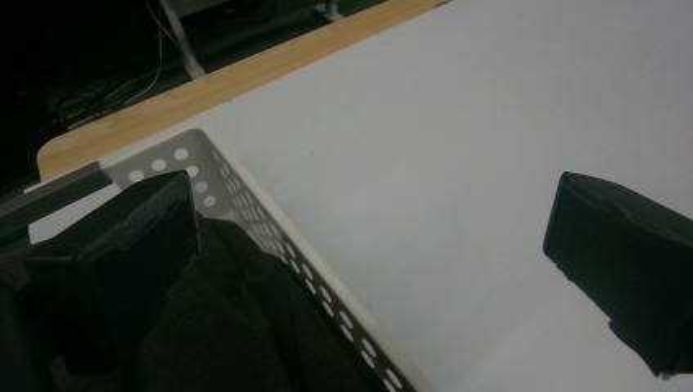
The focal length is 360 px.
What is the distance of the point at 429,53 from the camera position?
0.423 m

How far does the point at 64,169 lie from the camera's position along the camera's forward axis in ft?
1.202

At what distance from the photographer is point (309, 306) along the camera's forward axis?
0.203 metres

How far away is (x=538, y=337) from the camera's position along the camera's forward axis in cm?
21.0

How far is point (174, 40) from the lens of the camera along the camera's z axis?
5.466 ft

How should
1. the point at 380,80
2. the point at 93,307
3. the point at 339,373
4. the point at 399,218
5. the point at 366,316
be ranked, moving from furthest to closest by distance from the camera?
1. the point at 380,80
2. the point at 399,218
3. the point at 339,373
4. the point at 366,316
5. the point at 93,307

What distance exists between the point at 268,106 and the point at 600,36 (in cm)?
40.0

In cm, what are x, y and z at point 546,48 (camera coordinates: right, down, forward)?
(23.5, -17.4, 41.4)

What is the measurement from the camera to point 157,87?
63.94 inches

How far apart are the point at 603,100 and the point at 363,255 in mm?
292

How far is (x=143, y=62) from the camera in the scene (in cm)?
175.9

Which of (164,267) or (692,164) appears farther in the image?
(692,164)

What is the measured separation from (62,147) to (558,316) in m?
0.493

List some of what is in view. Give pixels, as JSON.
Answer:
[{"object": "basket wall", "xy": [270, 237]}, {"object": "dark cloth", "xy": [237, 325]}]

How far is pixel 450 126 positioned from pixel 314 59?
21.3cm

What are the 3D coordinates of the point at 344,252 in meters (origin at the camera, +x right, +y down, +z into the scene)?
(-0.002, 0.040, 0.257)

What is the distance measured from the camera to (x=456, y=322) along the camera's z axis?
219 mm

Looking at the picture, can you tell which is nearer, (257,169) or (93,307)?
(93,307)
